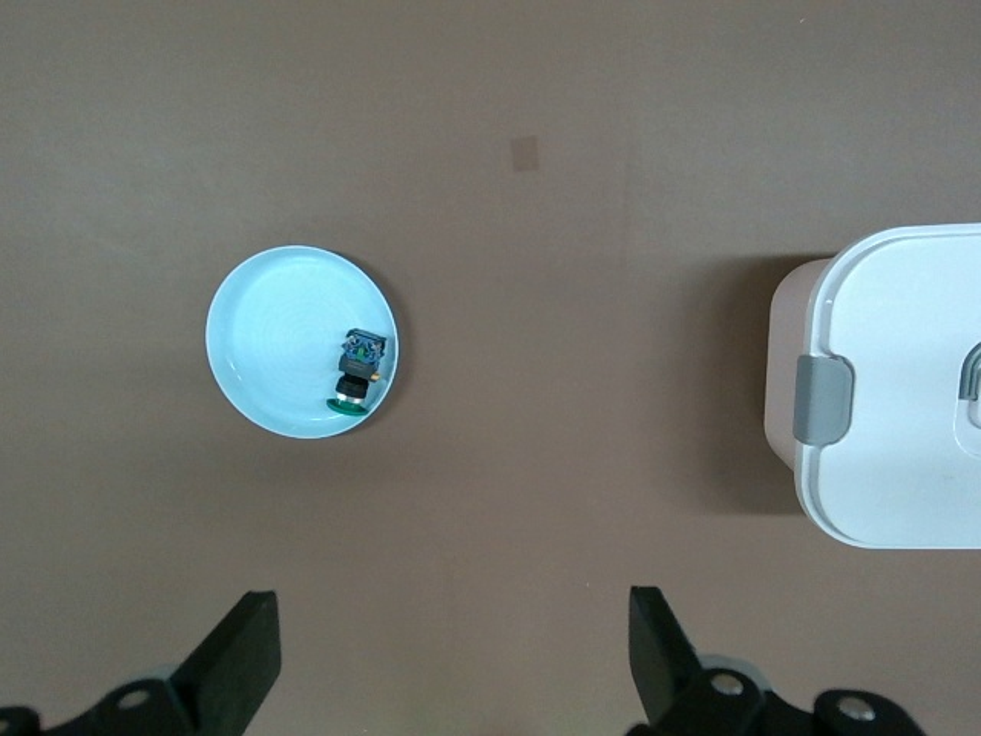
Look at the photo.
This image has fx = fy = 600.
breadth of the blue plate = 18 cm
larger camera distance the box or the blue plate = the blue plate
